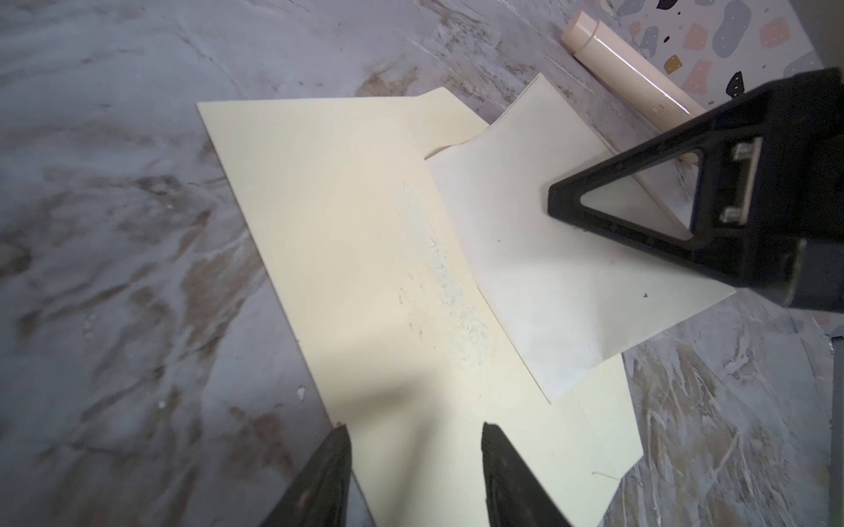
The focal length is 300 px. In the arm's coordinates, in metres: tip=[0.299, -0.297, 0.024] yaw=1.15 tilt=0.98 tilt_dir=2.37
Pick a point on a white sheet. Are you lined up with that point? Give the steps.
White sheet: pixel (578, 295)
Spot straight below the gripper: (396, 446)
Error right in the image ≈ 0.092 m
Error up in the image ≈ 0.061 m
Image right, in the arm's axes = (cos(yaw), sin(yaw)) = (cos(1.15), sin(1.15)) = (0.408, 0.913)
Image up, in the arm's axes = (-sin(yaw), cos(yaw)) = (-0.913, 0.408)
Move = error right × image right + error up × image up = 0.092 × (0.408, 0.913) + 0.061 × (-0.913, 0.408) = (-0.018, 0.109) m
New position = tip + move = (0.299, -0.297) + (-0.018, 0.109) = (0.281, -0.188) m
Distance to move = √((-0.018)² + 0.109²) = 0.110 m
Lined up (within 0.02 m)? 0.110 ≥ 0.02, so no
